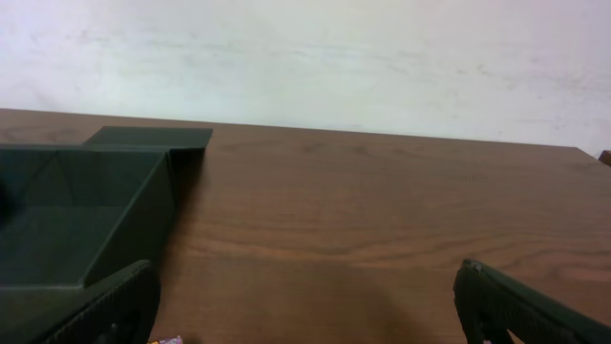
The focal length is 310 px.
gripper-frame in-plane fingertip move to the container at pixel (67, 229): left: 260 millimeters, down: 128 millimeters
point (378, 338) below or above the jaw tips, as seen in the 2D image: below
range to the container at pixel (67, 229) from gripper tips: 356 millimeters
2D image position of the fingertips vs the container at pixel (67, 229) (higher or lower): lower
